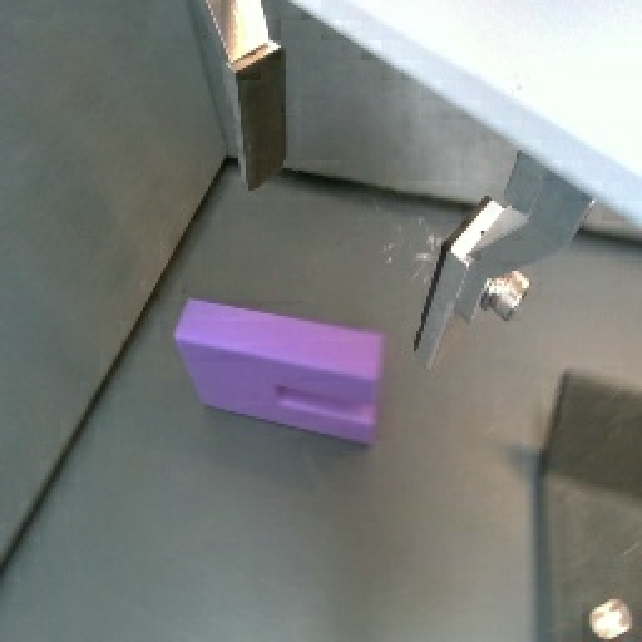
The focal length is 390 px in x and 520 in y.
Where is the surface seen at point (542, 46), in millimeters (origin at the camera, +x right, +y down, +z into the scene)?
(37, -33, 62)

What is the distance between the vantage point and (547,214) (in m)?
0.089

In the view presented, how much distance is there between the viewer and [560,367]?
23.2 cm

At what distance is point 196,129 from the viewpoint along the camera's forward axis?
0.319 meters

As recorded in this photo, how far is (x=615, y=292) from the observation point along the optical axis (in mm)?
256

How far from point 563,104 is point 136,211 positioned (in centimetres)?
26.6

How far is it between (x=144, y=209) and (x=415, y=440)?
0.701 ft

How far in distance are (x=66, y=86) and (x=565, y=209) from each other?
0.938ft

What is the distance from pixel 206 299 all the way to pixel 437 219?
6.94 inches

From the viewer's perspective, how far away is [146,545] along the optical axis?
198 mm

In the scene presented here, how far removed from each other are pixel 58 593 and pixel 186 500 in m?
0.066

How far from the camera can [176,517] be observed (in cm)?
20.4

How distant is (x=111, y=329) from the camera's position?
0.245 m

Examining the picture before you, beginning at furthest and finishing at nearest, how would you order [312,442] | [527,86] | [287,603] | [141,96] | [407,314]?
1. [141,96]
2. [407,314]
3. [312,442]
4. [287,603]
5. [527,86]

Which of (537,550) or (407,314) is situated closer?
(537,550)

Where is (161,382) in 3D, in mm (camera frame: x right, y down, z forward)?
(-94, 27, 243)

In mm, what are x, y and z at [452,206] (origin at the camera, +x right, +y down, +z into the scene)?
(106, -67, 299)

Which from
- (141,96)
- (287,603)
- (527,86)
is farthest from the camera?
(141,96)

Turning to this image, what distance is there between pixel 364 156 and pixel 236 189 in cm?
10.7

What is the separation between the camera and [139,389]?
0.793 feet

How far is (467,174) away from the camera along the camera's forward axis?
289 millimetres

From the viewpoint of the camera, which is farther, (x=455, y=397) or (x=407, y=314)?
(x=407, y=314)

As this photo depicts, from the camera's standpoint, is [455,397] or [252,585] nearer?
[252,585]
